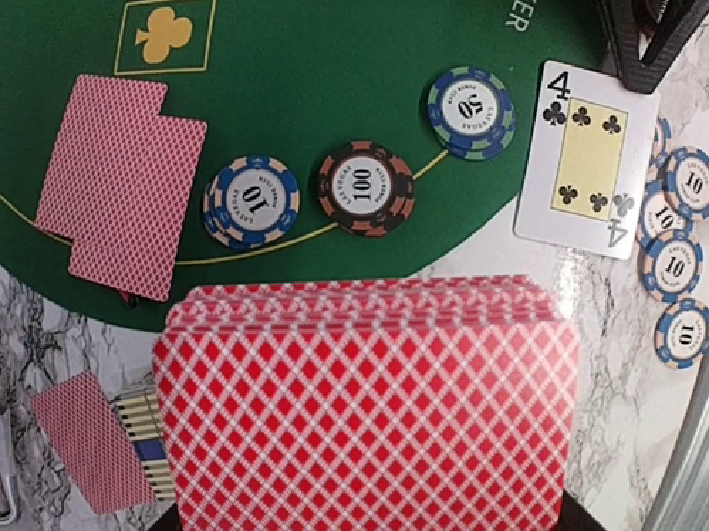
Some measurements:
range to the spot at (553, 85): 21 cm
range to the spot at (70, 528): 26 cm
range to the spot at (118, 288): 22 cm
range to the spot at (87, 102): 22 cm
range to the spot at (250, 198): 21 cm
